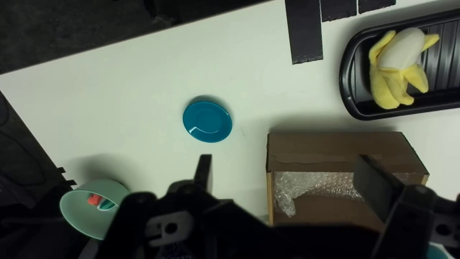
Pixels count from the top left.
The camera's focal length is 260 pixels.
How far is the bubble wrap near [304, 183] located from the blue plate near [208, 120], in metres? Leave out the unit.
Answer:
0.22
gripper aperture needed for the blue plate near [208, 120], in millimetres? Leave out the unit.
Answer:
100
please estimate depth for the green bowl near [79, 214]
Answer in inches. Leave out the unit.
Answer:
25
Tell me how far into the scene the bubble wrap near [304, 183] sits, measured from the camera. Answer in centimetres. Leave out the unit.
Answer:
50
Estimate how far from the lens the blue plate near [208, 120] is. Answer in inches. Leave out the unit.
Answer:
21
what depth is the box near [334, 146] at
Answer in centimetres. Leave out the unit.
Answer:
46
